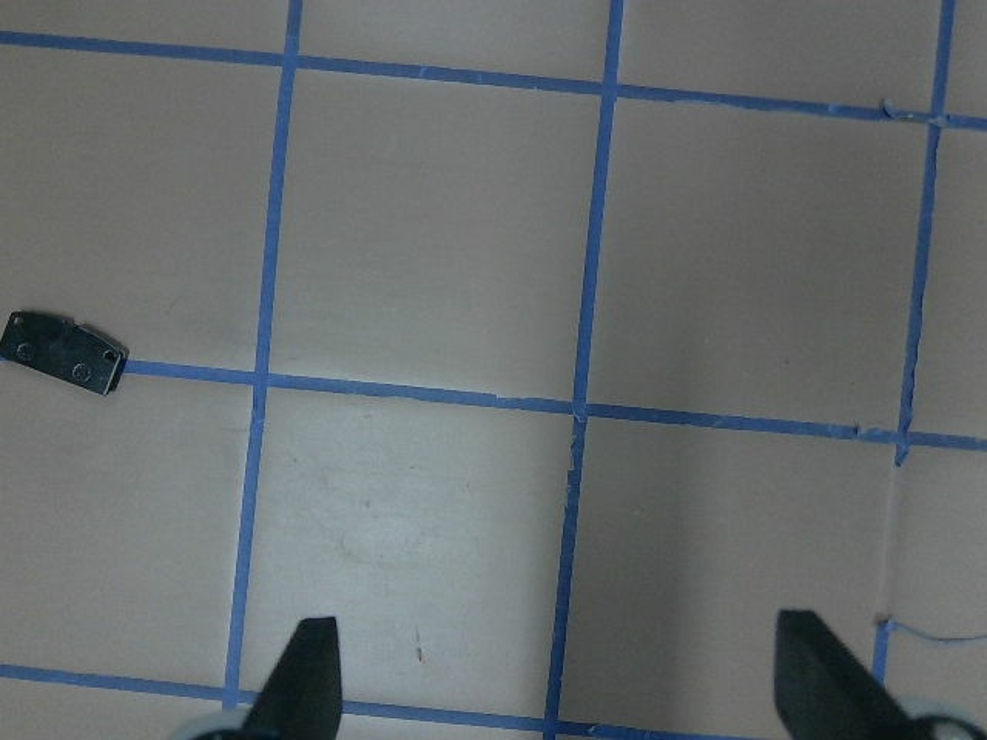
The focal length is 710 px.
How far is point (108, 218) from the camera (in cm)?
53.6
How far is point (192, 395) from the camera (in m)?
0.536
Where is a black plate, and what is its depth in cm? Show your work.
Position in the image: (64, 355)
Edge pixels: (54, 377), (73, 322)
Size in the image = √((73 - 54)² + (377 - 322)²) = 58 px
Actual size ≈ 4.3 cm
Distance from the camera = focal length · actual size / size in the image = 710 · 4.3 / 58 = 52.6 cm
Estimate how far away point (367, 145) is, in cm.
53.5
